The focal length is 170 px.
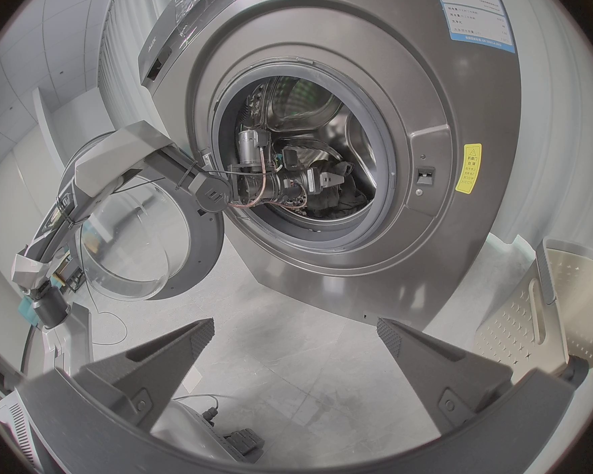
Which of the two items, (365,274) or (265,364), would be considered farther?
(265,364)

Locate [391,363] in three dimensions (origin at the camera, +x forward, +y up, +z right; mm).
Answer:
(382, -350, 262)

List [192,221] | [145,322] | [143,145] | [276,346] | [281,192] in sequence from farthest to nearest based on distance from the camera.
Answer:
[145,322]
[276,346]
[192,221]
[281,192]
[143,145]

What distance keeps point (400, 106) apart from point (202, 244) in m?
0.457

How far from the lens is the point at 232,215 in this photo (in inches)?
17.09

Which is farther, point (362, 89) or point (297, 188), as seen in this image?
point (297, 188)

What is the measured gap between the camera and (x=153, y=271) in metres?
0.387

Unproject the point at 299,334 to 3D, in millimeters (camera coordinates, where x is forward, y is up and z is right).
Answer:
(524, -317, 11)

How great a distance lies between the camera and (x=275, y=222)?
397mm

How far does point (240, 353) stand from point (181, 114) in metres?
0.692

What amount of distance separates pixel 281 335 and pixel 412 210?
20.97 inches

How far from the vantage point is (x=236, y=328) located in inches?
23.15

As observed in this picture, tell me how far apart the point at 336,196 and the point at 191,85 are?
0.371 meters

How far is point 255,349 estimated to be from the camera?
514 mm

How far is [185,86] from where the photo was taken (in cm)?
20.6

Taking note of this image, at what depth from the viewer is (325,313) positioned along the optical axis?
0.556 m

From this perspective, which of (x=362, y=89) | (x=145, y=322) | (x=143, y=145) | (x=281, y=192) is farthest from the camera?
(x=145, y=322)

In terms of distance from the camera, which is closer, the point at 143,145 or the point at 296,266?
the point at 143,145

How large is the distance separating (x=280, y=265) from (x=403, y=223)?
0.337 m

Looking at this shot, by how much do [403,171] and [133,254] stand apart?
57.5cm

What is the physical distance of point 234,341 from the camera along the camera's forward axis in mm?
550

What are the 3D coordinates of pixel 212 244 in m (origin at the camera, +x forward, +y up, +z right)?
(0.413, -0.018, -0.211)

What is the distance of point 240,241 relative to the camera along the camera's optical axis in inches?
19.73
